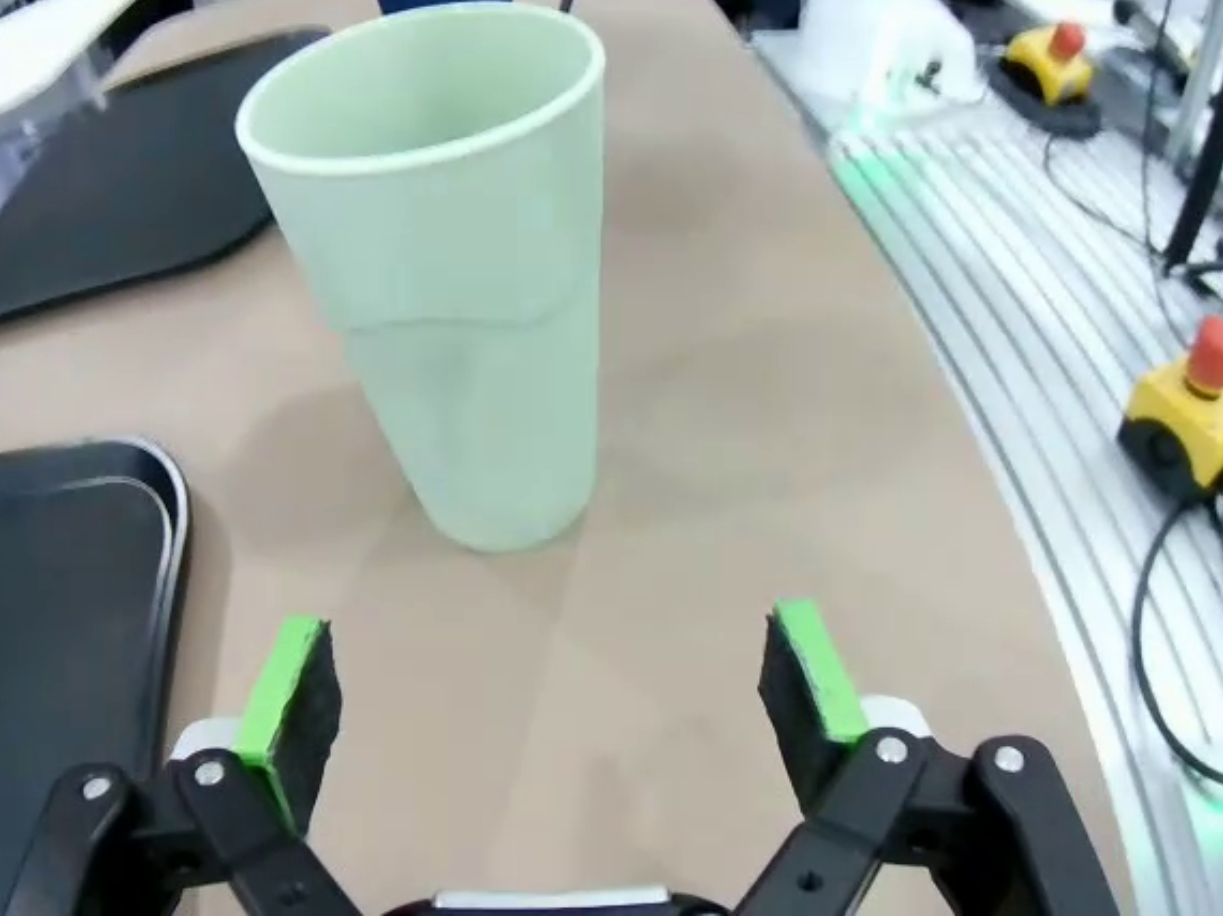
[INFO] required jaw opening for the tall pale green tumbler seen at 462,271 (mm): 72
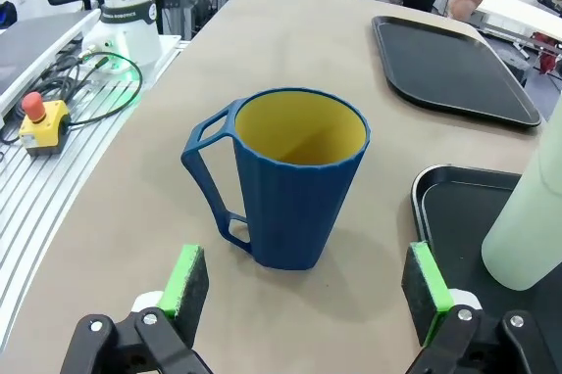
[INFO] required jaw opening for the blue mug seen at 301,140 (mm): 100
